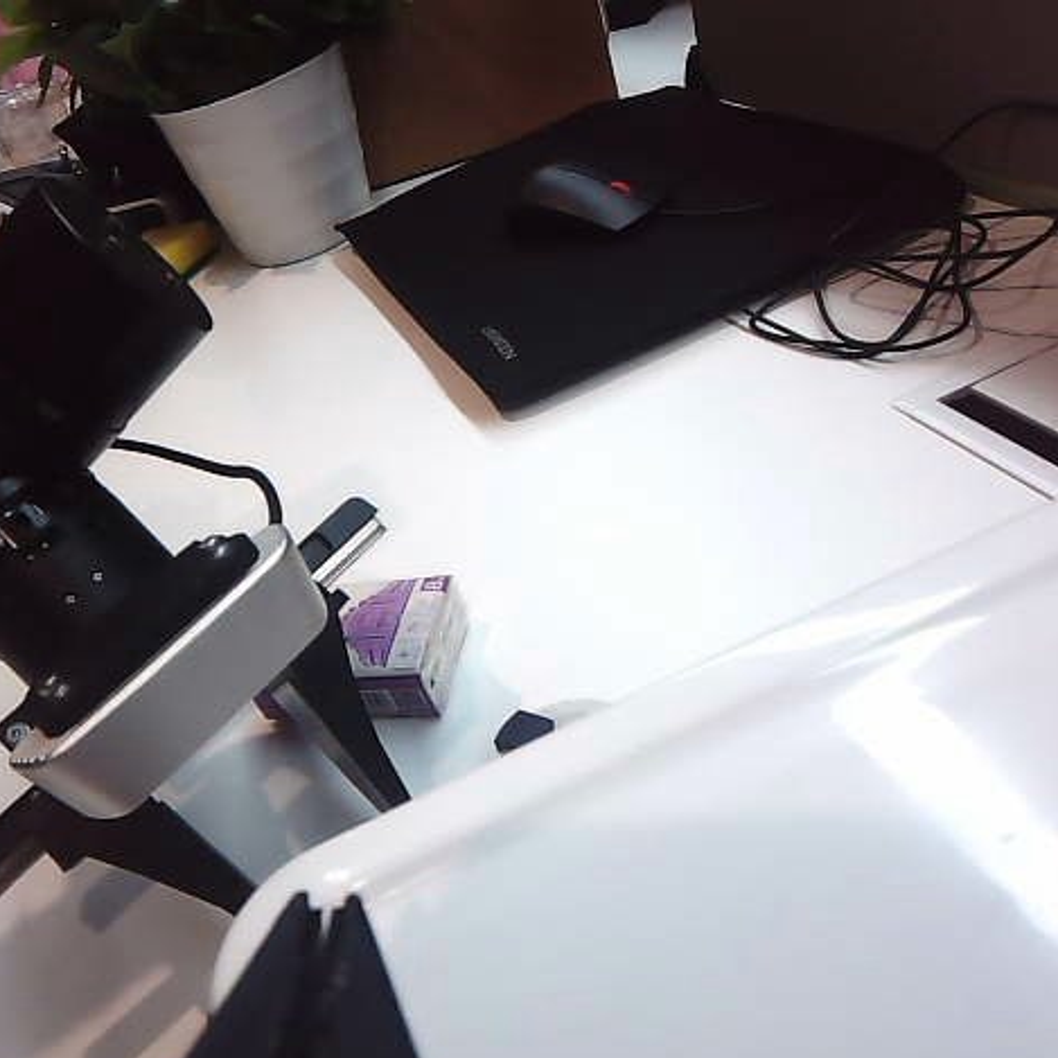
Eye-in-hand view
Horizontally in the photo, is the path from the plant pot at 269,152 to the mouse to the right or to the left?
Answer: right
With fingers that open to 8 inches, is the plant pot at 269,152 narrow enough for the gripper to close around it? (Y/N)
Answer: Y
